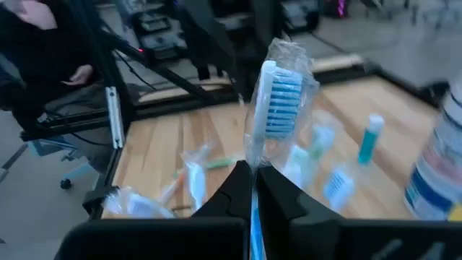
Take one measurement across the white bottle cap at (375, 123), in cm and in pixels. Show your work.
True size ~ 2.9 cm
Edges: (375, 132), (377, 114)
Apparent size = sqrt((377 - 375)**2 + (132 - 114)**2) = 18 px
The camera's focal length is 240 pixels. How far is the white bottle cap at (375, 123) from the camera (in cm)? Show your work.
Distance = focal length * true size / apparent size = 240 * 2.9 / 18 = 38.7 cm
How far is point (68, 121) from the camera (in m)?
0.64
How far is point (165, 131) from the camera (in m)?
0.58
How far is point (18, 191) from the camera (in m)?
1.63
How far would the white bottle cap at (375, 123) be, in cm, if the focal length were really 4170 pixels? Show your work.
Distance = focal length * true size / apparent size = 4170 * 2.9 / 18 = 671.8 cm
